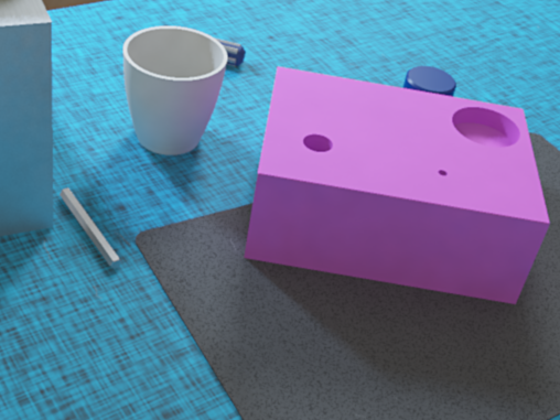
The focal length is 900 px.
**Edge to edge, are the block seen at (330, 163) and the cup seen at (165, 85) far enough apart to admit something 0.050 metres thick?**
no

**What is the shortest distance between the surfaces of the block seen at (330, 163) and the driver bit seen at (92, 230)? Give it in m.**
0.076

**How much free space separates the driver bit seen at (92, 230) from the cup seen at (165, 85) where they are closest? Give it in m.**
0.070

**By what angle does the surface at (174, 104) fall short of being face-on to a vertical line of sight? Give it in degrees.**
84

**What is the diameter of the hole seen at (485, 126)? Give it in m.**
0.046

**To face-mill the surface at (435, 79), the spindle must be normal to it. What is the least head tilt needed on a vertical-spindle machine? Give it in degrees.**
0

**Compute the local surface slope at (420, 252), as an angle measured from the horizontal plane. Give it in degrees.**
90

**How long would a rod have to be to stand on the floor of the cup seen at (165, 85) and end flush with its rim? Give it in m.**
0.069

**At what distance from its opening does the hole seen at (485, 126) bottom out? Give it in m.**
0.013

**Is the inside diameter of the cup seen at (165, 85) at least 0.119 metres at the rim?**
no

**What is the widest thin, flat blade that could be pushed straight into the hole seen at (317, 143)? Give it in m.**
0.019

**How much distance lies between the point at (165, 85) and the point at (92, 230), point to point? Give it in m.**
0.107

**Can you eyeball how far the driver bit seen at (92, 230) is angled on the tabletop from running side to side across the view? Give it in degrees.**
55

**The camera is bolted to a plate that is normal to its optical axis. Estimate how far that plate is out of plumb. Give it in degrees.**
40

